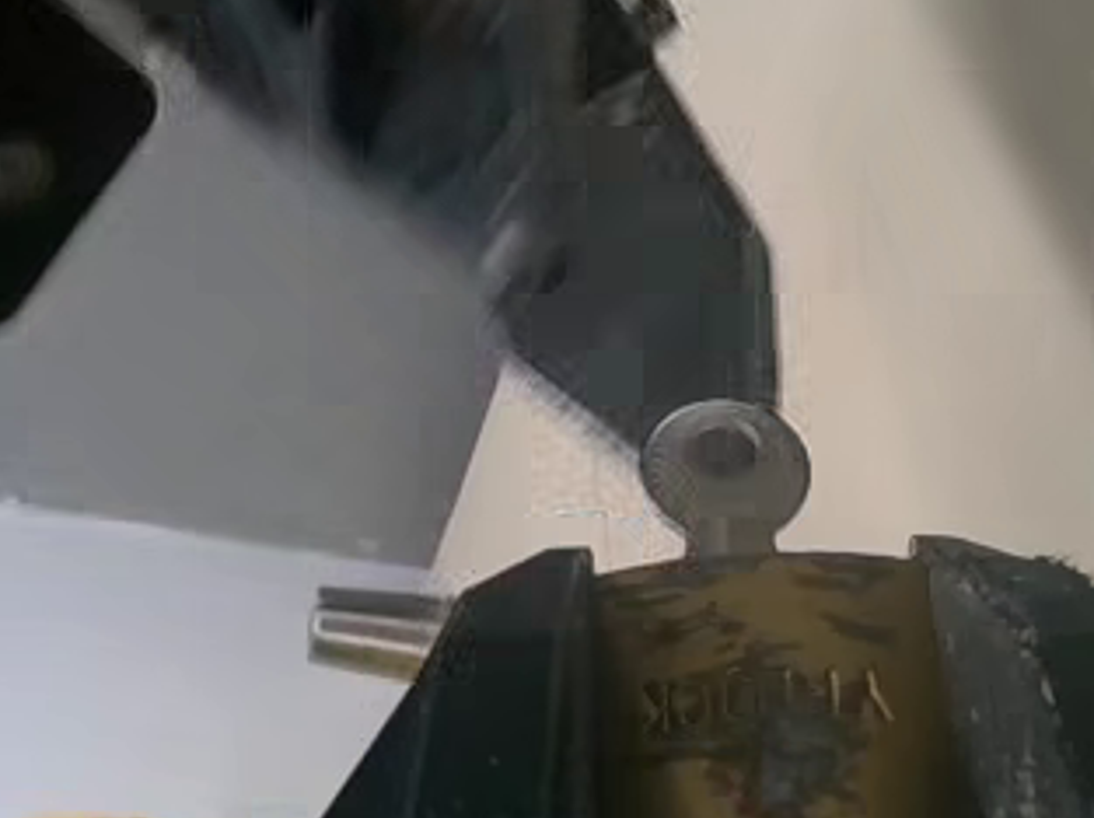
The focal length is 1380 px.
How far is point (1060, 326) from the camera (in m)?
0.24
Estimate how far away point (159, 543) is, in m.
0.94
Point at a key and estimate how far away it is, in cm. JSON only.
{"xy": [721, 477], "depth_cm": 10.6}
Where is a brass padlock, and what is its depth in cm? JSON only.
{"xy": [756, 760], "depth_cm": 8.4}
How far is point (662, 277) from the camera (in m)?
0.12
